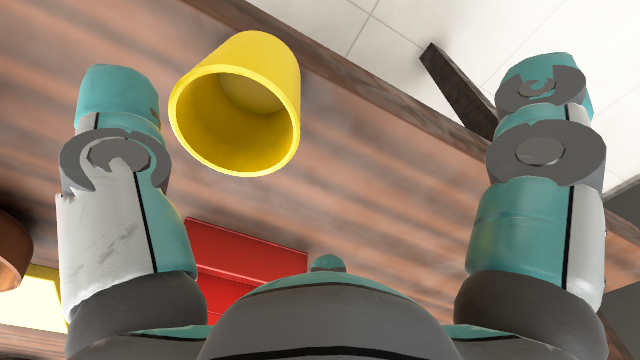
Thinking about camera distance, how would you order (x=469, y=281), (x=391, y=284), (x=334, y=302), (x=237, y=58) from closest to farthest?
(x=334, y=302), (x=469, y=281), (x=237, y=58), (x=391, y=284)

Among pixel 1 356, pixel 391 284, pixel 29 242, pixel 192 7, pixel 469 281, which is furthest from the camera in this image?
pixel 1 356

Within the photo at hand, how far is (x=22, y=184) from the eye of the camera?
241 millimetres

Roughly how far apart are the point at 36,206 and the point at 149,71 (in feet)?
0.671

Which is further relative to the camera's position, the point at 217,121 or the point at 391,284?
the point at 391,284

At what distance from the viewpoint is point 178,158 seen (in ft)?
0.716

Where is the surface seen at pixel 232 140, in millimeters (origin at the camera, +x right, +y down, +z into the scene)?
(-49, -22, 157)

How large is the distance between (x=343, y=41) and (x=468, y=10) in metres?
0.358

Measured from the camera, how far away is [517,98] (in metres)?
0.082

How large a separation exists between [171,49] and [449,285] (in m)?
0.376

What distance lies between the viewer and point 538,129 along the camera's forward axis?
0.071 m

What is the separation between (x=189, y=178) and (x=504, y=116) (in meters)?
0.222

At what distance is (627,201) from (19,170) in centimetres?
179.9

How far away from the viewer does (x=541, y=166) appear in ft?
0.211

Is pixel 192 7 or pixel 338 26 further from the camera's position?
pixel 338 26

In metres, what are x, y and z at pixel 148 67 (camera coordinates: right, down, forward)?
(-0.105, -0.069, 0.170)

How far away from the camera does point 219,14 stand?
157 millimetres

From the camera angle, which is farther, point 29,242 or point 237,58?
point 29,242

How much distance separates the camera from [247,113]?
6.97 inches

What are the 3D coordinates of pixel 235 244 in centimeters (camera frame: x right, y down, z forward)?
(-8.2, 6.3, 27.0)

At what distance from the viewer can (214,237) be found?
0.264 metres

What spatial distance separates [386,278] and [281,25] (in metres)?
0.293

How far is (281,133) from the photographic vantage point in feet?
0.512
